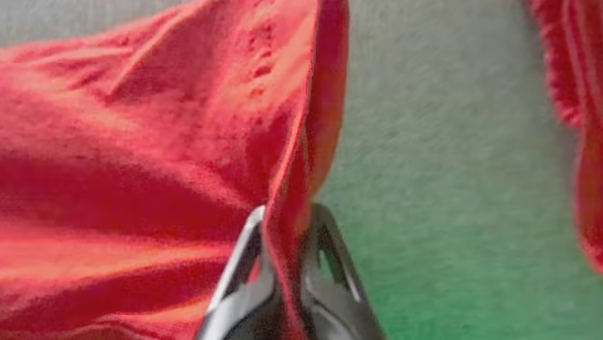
1. How far is the point at 157,171 from me, looking through this camera in centimetres? A rough figure will do.
Along the camera's viewing axis, the point at 157,171 is 11 cm out.
2. what is distance of the point at 14,16 to the camera
In centimetres, please. A rough figure will do.
The distance from the camera to the point at 14,16 is 18 cm.
3. what is distance of the point at 391,193 to the camera
In centimetres, please. A rough figure will do.
Measured from the camera, the point at 391,193 is 13 cm away.
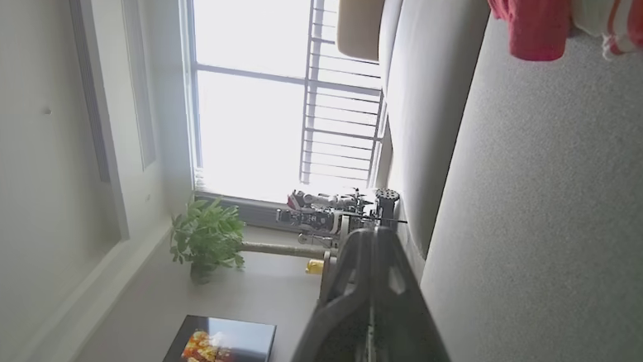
4. How far is the point at 257,114 from me, looking through this camera in centimetres? A rough figure will do.
Along the camera's viewing axis, the point at 257,114 is 429 cm out.
5. what is distance of the point at 125,269 to the camera
In centimetres, please. A rough figure will do.
The distance from the camera to the point at 125,269 is 332 cm.
6. what is distance of the point at 172,227 to the camera
In centimetres, please. A rough figure will do.
Measured from the camera, the point at 172,227 is 400 cm away.
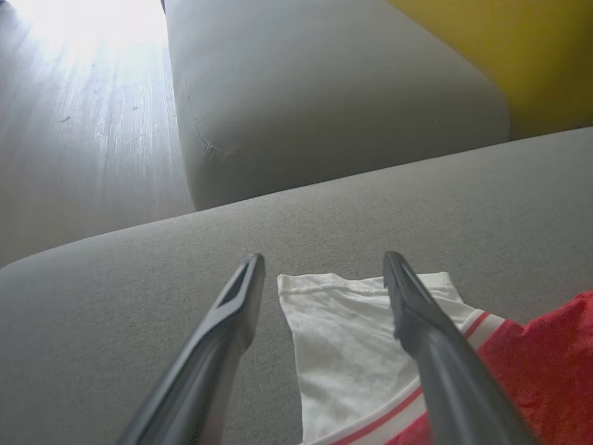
7. How far is the point at 98,125 from me, looking through this camera in centimetres? A rough figure will do.
Along the camera's viewing axis, the point at 98,125 is 103 cm out.
8. what is distance of the yellow cushion near 575,49 to the camera
In centimetres, please. A rough figure will do.
The distance from the camera to the yellow cushion near 575,49 is 42 cm.
9. what is distance of the grey armrest near 328,92 to the camera
In centimetres, please. A rough figure will do.
Measured from the camera, the grey armrest near 328,92 is 46 cm away.
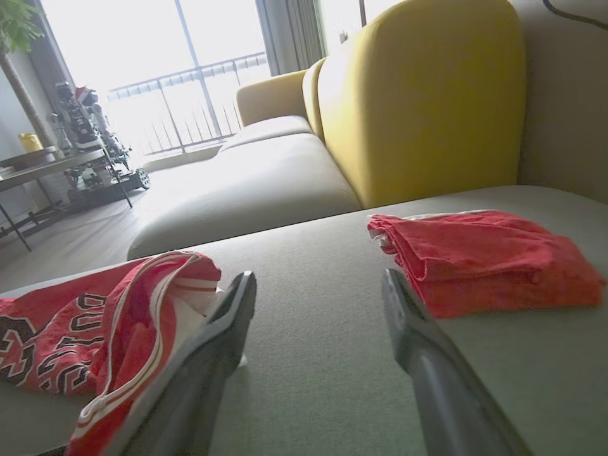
10. How far is the folded red cloth near 491,259 from me, looking through this camera in centimetres? A rough figure will do.
Along the camera's viewing axis, the folded red cloth near 491,259 is 26 cm out.
11. what is distance of the point at 331,79 to the camera
In centimetres, please. A rough figure will do.
The distance from the camera to the point at 331,79 is 99 cm.
12. what is distance of the point at 156,197 to the camera
In centimetres, please. A rough figure will do.
Measured from the camera, the point at 156,197 is 263 cm away.
